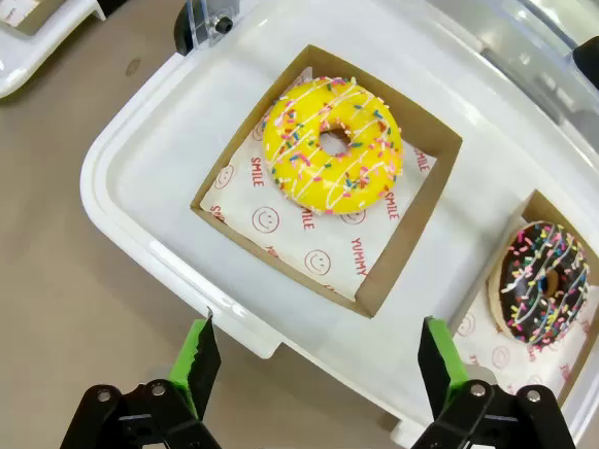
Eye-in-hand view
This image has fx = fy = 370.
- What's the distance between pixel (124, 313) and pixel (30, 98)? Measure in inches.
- About 8.0 in, straight-line.
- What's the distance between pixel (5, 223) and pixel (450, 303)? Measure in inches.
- About 13.7 in, straight-line.
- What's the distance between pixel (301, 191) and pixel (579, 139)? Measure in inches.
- About 10.9 in, straight-line.
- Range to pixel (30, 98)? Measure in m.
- Estimated at 0.248 m.
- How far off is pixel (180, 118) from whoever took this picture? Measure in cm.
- Approximately 25.0 cm.
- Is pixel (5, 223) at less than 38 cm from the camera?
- Yes.
